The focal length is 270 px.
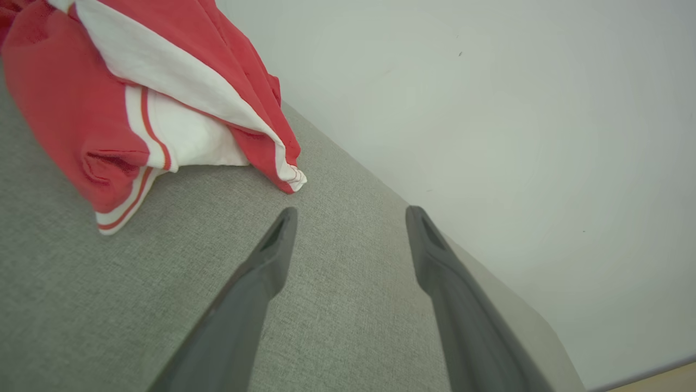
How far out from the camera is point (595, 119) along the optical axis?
1.759ft

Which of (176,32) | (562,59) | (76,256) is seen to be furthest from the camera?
(562,59)

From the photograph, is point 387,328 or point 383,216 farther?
point 383,216

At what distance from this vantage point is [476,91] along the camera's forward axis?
1.748 feet

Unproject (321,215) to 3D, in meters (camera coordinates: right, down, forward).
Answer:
(-0.030, 0.008, 0.278)

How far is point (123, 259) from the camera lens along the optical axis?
0.486 ft

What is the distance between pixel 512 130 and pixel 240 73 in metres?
0.573

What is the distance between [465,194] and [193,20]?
632 mm

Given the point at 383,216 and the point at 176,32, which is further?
the point at 383,216

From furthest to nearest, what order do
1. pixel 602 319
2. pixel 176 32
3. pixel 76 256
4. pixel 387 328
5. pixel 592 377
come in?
pixel 592 377
pixel 602 319
pixel 387 328
pixel 176 32
pixel 76 256

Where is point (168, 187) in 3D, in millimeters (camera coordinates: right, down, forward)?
(-133, -16, 189)

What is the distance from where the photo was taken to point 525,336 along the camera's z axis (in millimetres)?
453

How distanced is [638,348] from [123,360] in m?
1.506

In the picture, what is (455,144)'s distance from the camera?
59.5cm

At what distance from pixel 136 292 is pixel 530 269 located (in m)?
0.913

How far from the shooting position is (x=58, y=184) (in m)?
0.148

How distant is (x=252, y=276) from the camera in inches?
2.89

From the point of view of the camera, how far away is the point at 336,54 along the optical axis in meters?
0.523

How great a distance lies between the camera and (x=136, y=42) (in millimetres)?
152

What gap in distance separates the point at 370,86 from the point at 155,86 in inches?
17.79

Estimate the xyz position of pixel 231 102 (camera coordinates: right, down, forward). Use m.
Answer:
(-0.088, -0.079, 0.193)

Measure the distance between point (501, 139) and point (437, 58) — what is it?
0.747 feet

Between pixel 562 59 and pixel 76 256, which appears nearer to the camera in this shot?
pixel 76 256
